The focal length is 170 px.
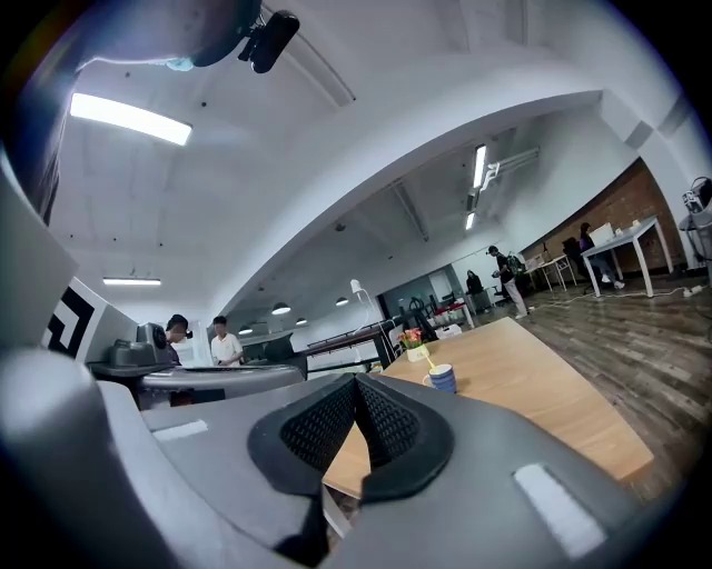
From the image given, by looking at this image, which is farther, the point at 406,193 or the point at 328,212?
the point at 406,193

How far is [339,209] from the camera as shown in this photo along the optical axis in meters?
1.50

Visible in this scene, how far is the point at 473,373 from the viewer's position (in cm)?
48.4

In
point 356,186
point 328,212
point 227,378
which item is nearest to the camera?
point 227,378

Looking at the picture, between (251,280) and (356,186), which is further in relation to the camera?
(251,280)

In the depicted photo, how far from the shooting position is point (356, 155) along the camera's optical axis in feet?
4.33

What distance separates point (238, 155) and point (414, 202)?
346.3 centimetres

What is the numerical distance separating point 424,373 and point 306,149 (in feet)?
8.02

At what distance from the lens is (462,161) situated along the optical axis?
2.56 m

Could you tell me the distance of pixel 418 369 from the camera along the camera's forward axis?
2.484 feet

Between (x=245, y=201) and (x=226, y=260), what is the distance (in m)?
1.24

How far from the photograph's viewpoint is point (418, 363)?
82.9 cm

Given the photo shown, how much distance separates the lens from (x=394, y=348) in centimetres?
137.8

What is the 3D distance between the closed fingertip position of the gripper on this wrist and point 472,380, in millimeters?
576

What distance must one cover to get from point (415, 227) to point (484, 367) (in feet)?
15.87

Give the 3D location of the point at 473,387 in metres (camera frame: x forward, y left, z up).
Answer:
(0.408, -0.358, -0.306)

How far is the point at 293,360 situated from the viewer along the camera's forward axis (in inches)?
40.74

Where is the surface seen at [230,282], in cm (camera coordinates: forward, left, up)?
(256.4, 221.7, 8.2)

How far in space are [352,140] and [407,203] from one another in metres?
2.52

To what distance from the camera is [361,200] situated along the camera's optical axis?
1.46 meters

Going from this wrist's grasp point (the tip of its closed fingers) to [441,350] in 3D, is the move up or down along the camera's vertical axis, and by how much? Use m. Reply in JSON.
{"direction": "down", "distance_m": 0.326}

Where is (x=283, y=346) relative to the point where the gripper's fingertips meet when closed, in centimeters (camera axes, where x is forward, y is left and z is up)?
(98.1, 50.6, -35.9)

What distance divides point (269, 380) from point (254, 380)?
10 millimetres

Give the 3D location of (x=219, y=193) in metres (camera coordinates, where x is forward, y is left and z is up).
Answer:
(1.809, 1.940, 1.331)

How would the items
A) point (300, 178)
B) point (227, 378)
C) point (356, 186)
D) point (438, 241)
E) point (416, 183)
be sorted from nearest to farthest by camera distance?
point (227, 378) → point (356, 186) → point (300, 178) → point (416, 183) → point (438, 241)

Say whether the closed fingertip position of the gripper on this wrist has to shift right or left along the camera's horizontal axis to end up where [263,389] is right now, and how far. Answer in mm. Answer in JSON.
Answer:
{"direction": "left", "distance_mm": 47}

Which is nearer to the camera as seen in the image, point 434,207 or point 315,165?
point 315,165
